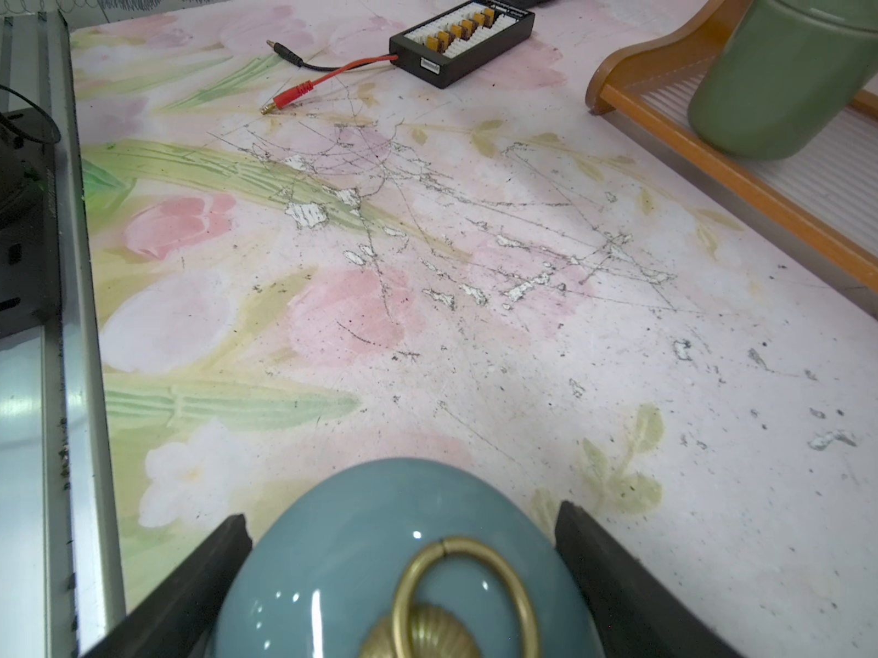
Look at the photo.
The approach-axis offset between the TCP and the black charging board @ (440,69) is 30.6 centimeters.
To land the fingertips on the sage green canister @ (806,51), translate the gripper 21.6 centimeters right, 12.1 centimeters up and 17.6 centimeters forward.
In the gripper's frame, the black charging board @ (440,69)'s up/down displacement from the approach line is 12.6 centimeters up.
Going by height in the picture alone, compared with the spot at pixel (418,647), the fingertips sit higher.
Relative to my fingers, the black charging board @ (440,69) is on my right.
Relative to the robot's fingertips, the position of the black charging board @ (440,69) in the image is higher.
